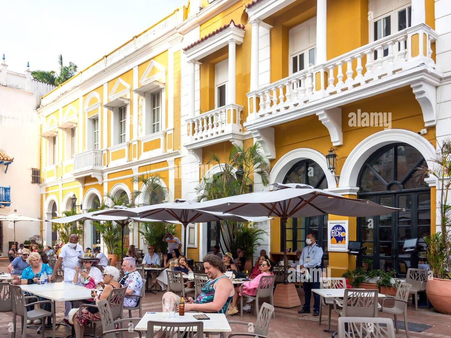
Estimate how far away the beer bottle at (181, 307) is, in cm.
472.7
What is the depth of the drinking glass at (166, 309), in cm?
518.0
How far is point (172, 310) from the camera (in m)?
5.113
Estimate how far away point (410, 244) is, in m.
9.078
